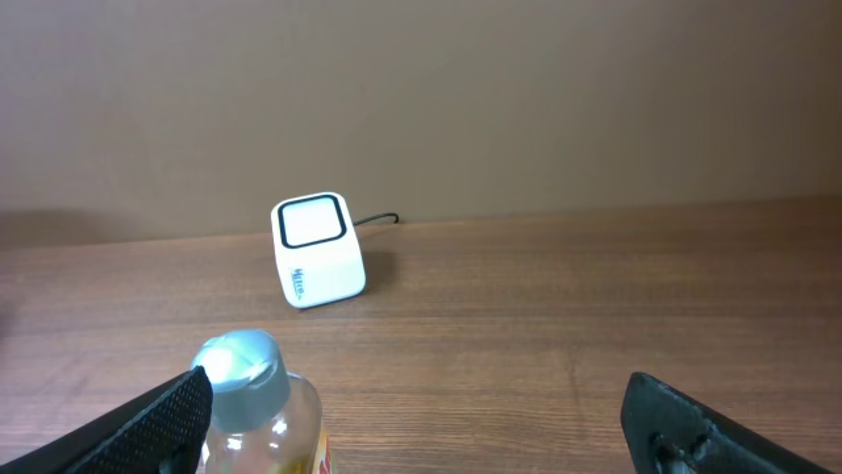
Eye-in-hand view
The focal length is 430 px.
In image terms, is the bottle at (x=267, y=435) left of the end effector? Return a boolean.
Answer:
True
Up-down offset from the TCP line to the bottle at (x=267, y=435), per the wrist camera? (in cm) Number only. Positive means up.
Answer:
-5.9
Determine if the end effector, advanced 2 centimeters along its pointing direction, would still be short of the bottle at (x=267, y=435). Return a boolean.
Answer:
True
